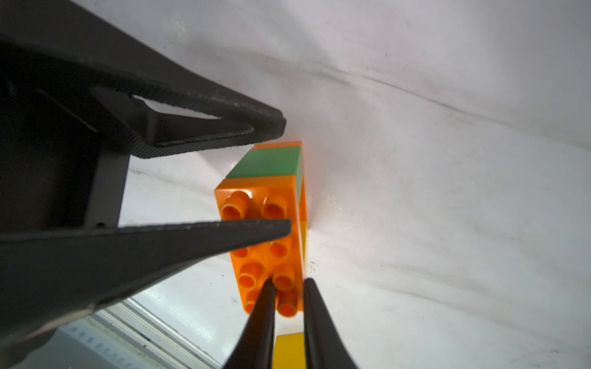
[request] Dragging both straight at the camera, does the long orange studded plastic brick at (268, 204) reach it after the yellow plastic brick at (290, 351)?
[reply] no
[request] Is it correct to say that the long orange studded plastic brick at (268, 204) sits nearer to the camera than the yellow plastic brick at (290, 351)?
[reply] yes
